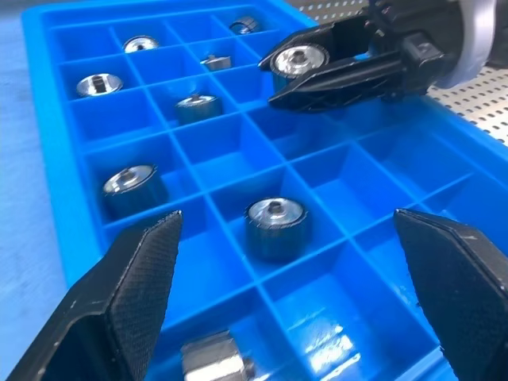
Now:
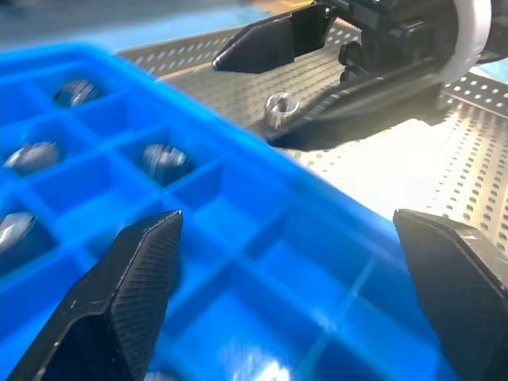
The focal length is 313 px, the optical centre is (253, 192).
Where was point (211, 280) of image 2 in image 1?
[333, 154]
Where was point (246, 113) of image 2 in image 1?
hidden
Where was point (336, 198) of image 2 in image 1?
[451, 117]
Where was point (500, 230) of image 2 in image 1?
out of view
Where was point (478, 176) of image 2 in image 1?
out of view
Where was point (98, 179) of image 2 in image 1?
[259, 83]
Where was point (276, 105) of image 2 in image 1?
hidden
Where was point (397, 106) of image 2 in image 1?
moved
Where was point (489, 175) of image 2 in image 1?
out of view
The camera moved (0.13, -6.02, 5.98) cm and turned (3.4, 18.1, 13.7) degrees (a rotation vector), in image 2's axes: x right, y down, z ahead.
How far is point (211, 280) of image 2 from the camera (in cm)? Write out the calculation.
Same point in image 1: (333, 154)
Lens distortion: small
Without the rotation = (333, 154) rotated by (-3.4, -18.1, -13.7) degrees = (224, 168)
Parallax in y = 168 − 280 = -112 px
Pixels from centre = 168 − 192 = -24 px
Depth = (focal length × move down − pixels from centre × move ahead) / parallax = (313 × (-6.02) − (-24) × 5.98) / (-112) = (-1884.26 − (-143.52)) / (-112) = -1740.74 / (-112) = 15.5 cm
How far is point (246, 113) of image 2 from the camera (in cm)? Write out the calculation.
Same point in image 1: hidden, so can't triangulate
Depth ≈ 35.1 cm
